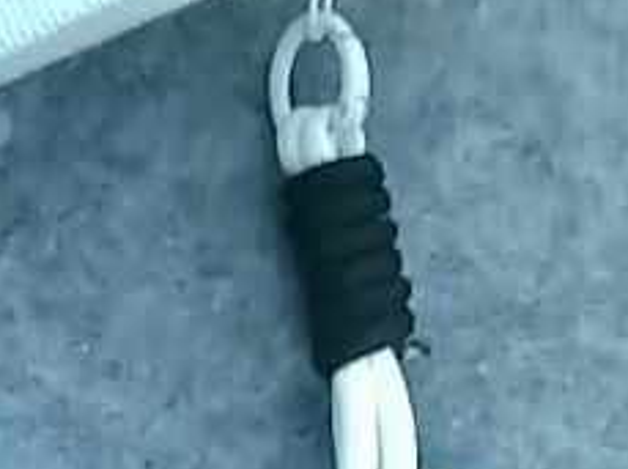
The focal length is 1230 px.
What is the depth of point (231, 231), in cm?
20.1
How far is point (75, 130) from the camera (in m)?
0.20
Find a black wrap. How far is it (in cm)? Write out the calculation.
Pixel: (352, 264)
Endpoints: (326, 162), (368, 355)
Apparent size = √((368 - 326)² + (355 - 162)²) = 198 px
Actual size ≈ 3.1 cm
Distance = focal length · actual size / apparent size = 1230 · 3.1 / 198 = 19.3 cm
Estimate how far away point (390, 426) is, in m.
0.20
